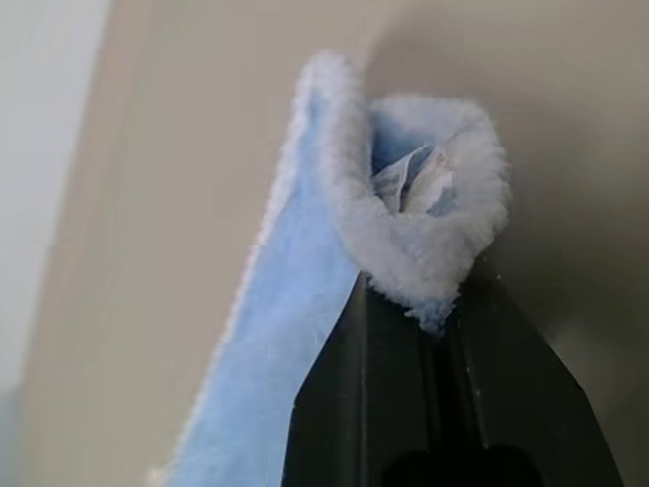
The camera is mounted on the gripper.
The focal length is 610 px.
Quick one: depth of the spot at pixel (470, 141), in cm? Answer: 9.1
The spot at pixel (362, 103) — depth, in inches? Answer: 4.3
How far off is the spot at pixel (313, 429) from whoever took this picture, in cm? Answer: 6.3
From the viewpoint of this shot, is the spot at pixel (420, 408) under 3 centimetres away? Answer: nope
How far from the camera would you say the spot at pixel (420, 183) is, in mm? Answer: 91
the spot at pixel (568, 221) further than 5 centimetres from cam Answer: yep
